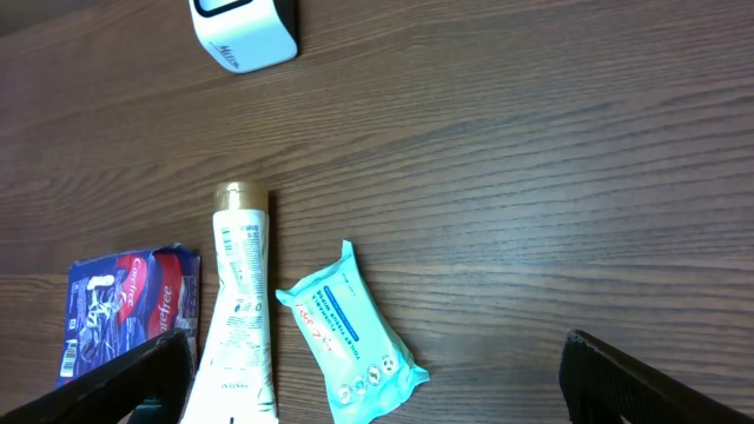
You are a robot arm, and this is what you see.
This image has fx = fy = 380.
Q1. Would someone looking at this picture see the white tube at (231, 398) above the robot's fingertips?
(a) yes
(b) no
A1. (b)

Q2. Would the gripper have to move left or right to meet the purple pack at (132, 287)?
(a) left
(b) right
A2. (a)

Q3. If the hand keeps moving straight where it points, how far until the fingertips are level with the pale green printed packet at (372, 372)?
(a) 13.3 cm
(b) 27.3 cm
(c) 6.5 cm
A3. (a)

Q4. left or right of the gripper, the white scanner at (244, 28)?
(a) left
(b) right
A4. (a)

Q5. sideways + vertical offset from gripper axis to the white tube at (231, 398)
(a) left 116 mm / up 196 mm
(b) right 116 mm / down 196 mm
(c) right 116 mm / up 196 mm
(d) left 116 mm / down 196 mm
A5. (d)

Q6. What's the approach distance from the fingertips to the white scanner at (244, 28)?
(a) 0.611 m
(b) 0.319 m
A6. (b)

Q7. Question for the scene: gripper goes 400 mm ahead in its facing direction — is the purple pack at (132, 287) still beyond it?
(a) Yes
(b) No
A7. (b)

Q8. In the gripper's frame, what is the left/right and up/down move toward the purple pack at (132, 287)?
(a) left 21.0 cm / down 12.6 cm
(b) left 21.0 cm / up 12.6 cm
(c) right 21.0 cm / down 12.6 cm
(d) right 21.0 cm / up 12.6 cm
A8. (a)

